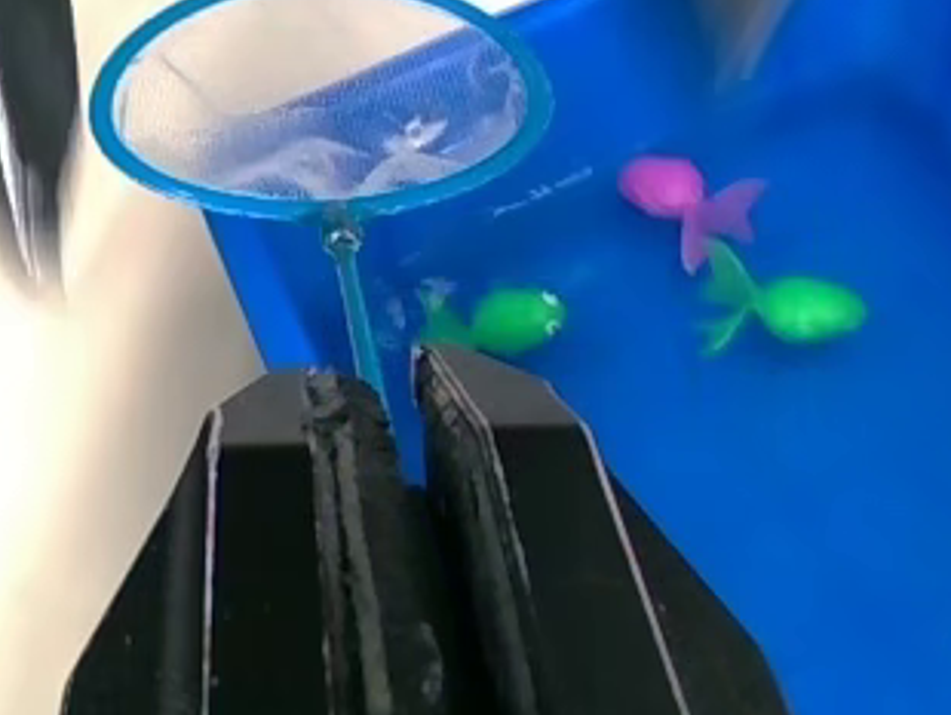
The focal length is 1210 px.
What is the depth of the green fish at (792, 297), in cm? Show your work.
Real size ≈ 3.5 cm
Opposite edges: (707, 297), (857, 297)
Apparent size = 857 - 707 = 150 px
Depth = focal length · real size / apparent size = 1210 · 3.5 / 150 = 28.2 cm
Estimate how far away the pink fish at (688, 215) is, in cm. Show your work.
Real size ≈ 3.2 cm
Opposite edges: (626, 197), (750, 234)
Apparent size = √((750 - 626)² + (234 - 197)²) = 129 px
Depth = focal length · real size / apparent size = 1210 · 3.2 / 129 = 30.0 cm
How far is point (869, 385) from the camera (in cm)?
28.0
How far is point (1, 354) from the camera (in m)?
0.378
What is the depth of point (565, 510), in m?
0.068
